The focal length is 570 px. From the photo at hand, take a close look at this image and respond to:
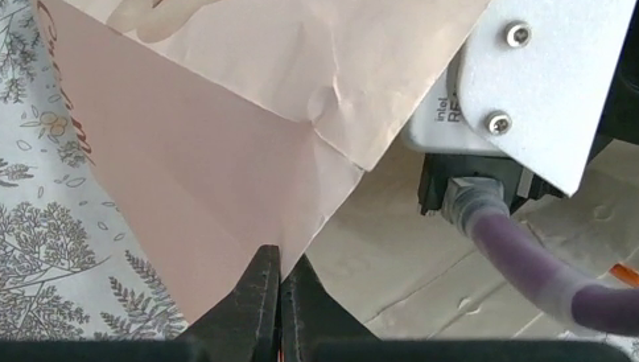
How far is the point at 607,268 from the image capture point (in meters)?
0.233

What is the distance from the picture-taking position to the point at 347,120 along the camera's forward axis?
4.87 inches

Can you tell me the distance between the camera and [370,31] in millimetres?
126

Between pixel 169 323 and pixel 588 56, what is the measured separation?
0.284 m

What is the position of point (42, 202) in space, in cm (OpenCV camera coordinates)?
(-16.7, 1.3, 33.4)

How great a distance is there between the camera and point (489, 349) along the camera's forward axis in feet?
0.115

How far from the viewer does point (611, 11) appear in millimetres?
118

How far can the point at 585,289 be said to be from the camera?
87 mm

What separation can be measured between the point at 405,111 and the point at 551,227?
0.152 metres

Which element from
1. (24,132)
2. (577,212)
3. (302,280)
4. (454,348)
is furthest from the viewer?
(24,132)

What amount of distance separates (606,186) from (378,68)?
0.163 meters

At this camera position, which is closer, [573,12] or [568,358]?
[568,358]

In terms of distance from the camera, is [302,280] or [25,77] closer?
[302,280]

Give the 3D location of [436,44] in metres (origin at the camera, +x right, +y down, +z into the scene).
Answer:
(0.024, -0.028, 0.118)

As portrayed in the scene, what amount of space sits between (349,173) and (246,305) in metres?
0.038

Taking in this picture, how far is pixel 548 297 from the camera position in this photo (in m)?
0.094

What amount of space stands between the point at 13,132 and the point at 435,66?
30.7 cm

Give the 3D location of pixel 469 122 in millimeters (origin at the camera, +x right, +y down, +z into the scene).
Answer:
(33, -13, 128)

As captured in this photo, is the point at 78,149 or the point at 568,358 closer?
the point at 568,358

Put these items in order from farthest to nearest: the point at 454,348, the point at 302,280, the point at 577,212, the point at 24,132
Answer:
the point at 24,132 > the point at 577,212 > the point at 302,280 > the point at 454,348

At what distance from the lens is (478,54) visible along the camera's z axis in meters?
0.122

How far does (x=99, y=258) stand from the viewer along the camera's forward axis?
0.336 m

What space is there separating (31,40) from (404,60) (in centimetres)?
32.1
